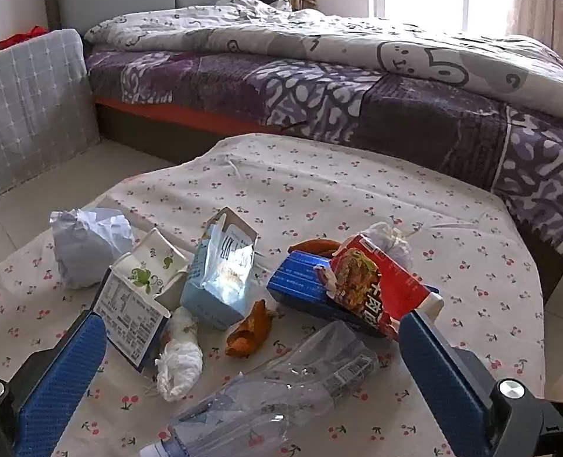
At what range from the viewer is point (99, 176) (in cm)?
115.3

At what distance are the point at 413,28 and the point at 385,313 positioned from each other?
1594 mm

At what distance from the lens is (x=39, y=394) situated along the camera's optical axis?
0.064m

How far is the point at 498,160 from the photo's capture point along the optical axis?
1.690ft

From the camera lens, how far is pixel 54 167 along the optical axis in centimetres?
122.8

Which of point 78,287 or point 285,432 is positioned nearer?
point 285,432

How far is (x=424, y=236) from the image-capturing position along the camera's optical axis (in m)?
0.416

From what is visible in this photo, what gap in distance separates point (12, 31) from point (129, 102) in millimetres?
900

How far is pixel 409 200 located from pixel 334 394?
319 mm

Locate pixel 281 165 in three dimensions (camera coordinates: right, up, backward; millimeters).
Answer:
(0, 97, -558)

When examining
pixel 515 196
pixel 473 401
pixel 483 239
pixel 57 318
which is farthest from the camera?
pixel 515 196

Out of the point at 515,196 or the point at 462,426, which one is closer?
the point at 462,426

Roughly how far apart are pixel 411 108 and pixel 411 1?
7.556ft

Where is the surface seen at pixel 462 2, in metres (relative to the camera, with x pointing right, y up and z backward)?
(1.322, 1.572, -1.957)

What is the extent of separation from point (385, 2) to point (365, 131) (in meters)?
2.333

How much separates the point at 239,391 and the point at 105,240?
0.708 feet

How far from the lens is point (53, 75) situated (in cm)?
108.7

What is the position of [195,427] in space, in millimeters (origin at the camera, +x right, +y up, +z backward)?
(-53, -130, -204)

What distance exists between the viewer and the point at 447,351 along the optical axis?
3.42 inches

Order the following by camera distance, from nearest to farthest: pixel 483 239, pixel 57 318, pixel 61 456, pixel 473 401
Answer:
1. pixel 473 401
2. pixel 61 456
3. pixel 57 318
4. pixel 483 239

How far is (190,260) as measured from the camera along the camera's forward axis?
0.399 m

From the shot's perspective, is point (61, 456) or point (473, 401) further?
point (61, 456)

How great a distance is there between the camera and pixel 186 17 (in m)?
1.595
